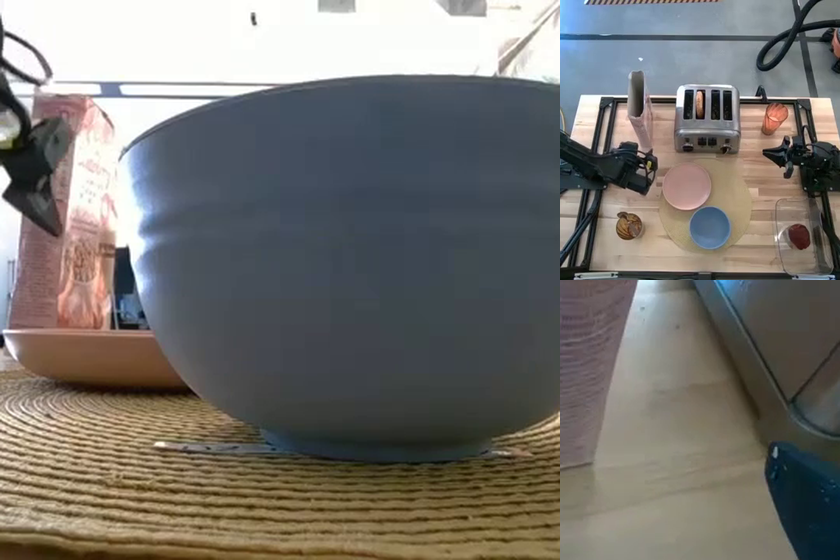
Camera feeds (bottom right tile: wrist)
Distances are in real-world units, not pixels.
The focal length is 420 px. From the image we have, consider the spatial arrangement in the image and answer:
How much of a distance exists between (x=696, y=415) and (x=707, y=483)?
0.147ft

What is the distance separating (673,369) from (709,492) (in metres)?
0.086

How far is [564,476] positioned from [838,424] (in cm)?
14.3

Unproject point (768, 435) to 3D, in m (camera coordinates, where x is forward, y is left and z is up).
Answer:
(0.259, -0.038, -0.009)

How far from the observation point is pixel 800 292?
0.222 meters

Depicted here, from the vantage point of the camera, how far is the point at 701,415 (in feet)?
0.866

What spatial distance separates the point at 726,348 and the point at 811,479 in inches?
8.43

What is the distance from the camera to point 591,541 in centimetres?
20.3

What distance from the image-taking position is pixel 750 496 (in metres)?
0.244

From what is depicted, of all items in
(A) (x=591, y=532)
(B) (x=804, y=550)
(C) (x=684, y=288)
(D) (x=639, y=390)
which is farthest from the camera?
(C) (x=684, y=288)

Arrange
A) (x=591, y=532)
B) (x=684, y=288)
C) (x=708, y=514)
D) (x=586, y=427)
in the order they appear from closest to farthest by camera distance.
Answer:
(x=586, y=427) < (x=591, y=532) < (x=708, y=514) < (x=684, y=288)

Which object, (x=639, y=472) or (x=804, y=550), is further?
(x=639, y=472)

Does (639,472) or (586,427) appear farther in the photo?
(639,472)

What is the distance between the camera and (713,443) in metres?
0.255

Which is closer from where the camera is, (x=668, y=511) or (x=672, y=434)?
(x=668, y=511)

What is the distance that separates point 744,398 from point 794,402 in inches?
1.85

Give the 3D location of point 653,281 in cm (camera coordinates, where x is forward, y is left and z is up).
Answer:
(32.0, 3.6, 10.8)

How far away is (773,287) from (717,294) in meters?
0.054

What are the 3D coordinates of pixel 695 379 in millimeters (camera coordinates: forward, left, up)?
(278, 4, 27)

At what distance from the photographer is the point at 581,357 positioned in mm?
135

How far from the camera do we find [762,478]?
0.252 m

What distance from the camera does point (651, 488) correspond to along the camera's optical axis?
22.8 centimetres

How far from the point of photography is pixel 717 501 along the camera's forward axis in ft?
0.773
